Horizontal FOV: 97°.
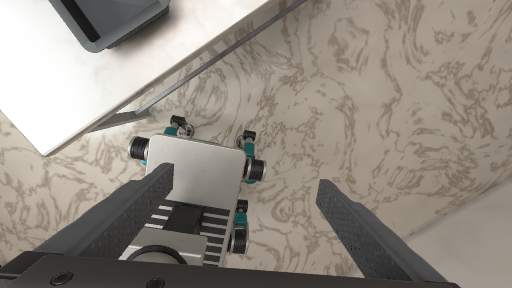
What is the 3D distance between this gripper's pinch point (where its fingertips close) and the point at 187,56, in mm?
601

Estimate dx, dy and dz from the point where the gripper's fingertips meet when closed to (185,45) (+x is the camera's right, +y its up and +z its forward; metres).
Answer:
(-0.201, 0.328, 0.475)

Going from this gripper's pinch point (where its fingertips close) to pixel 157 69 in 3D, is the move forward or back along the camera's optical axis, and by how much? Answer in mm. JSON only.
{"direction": "forward", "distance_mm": 484}

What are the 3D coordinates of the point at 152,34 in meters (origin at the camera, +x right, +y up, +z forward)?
(-0.302, 0.319, 0.668)

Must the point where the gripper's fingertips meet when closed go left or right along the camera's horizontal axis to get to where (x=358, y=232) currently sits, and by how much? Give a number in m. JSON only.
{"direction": "right", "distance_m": 0.068}

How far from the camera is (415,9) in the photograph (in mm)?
1438

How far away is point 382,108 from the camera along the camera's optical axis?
155.8 cm

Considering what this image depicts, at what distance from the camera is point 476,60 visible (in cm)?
152.9

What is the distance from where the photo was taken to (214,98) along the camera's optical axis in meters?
1.48

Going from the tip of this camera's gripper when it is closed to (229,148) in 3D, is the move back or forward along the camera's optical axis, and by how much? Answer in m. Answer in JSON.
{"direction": "forward", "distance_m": 0.643}

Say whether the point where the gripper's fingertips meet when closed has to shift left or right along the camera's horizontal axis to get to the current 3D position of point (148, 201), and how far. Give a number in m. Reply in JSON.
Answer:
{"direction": "left", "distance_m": 0.060}

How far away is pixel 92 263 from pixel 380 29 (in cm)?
178.5

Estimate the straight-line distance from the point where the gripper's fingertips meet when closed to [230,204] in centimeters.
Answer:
72.3

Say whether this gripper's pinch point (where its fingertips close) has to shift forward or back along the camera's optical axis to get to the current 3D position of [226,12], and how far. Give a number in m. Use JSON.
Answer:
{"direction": "forward", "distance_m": 0.463}

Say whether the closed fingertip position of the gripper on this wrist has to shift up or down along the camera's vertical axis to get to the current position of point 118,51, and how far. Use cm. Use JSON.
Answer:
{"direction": "up", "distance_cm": 30.7}

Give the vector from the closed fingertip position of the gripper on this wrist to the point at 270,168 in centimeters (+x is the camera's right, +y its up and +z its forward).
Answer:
(10.9, -13.5, 139.3)

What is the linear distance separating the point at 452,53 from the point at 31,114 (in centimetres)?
219.4

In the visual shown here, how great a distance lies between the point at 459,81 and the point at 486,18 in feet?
1.33

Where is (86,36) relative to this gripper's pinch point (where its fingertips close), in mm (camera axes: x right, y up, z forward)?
(-427, 311, 383)

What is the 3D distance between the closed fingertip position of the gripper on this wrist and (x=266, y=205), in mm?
1509
